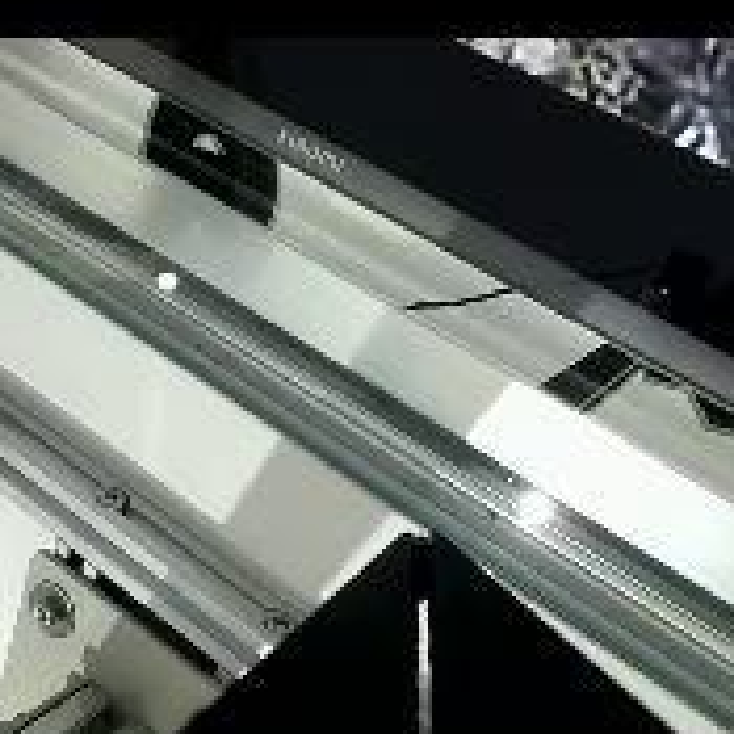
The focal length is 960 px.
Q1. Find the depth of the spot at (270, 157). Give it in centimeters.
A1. 28.3 cm

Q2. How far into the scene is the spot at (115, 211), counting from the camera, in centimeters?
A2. 31.0 cm

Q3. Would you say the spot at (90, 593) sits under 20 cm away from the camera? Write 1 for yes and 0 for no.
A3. 0

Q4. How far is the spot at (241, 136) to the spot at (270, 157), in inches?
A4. 0.5 in

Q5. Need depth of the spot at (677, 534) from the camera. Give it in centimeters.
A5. 25.5 cm

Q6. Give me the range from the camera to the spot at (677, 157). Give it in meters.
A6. 0.237 m

